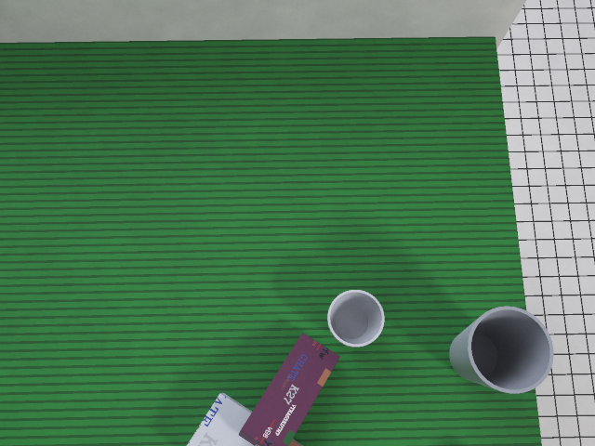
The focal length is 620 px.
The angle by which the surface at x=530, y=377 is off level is 84 degrees.
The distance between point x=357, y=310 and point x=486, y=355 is 5.3 inches.
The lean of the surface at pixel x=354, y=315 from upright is 90 degrees.
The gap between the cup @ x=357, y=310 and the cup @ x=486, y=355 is 2.7 inches.
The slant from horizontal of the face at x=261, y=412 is 19 degrees.
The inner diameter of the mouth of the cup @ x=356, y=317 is 1.9 inches.
